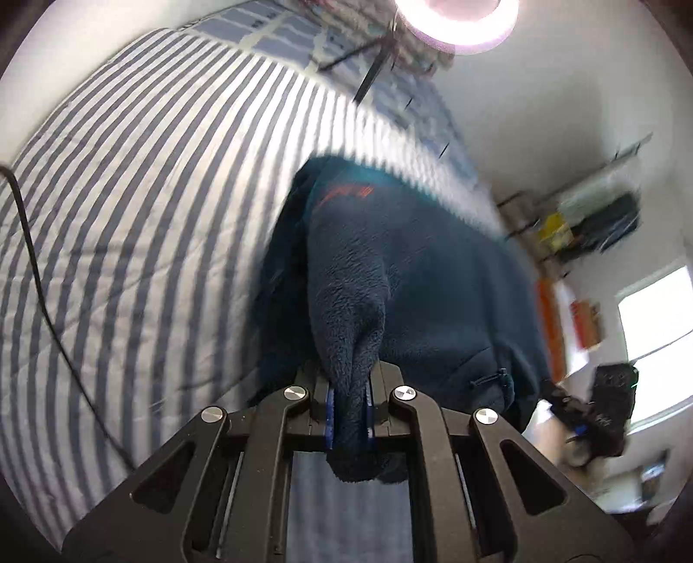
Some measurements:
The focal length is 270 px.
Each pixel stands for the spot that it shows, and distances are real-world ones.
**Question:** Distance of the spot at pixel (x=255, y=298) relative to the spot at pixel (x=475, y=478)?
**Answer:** Roughly 0.189 m in a straight line.

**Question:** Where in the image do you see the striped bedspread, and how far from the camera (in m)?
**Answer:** (x=129, y=216), 0.153 m

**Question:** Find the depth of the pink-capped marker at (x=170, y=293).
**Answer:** No pink-capped marker in view, so I can't say.

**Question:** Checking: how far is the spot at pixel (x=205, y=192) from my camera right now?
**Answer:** Maybe 0.204 m.

